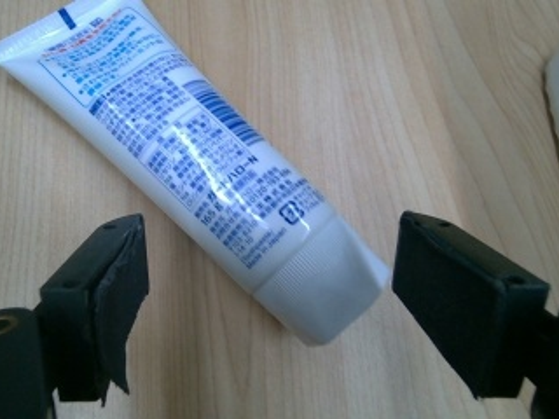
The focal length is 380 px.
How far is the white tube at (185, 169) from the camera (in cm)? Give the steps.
Actual span: about 3.9 cm
Edges: (156, 202), (237, 113)
Apparent span = sqrt((237 - 156)^2 + (202 - 113)^2) = 120 px
Distance from the camera = focal length * actual span / apparent span = 380 * 3.9 / 120 = 12.3 cm
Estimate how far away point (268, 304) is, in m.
0.117
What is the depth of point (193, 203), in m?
0.116
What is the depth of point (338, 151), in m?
0.160
